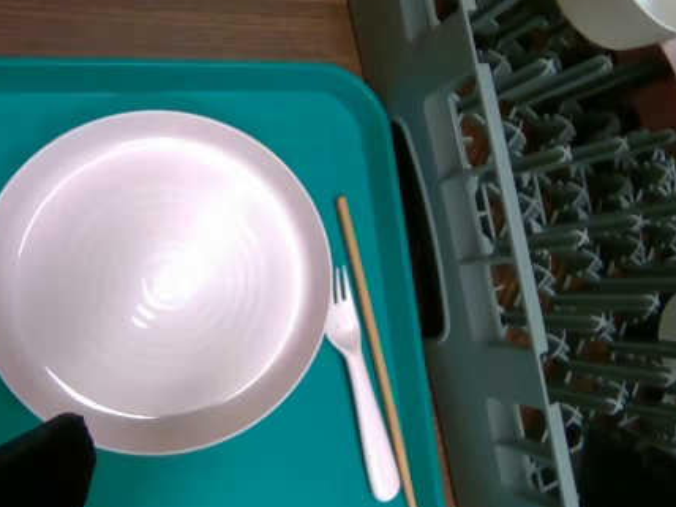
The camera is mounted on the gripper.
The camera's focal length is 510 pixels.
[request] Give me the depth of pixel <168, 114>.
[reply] 28.5 centimetres.
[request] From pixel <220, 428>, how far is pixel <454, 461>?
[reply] 17.0 centimetres.
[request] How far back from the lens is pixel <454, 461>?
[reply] 35.7 centimetres.
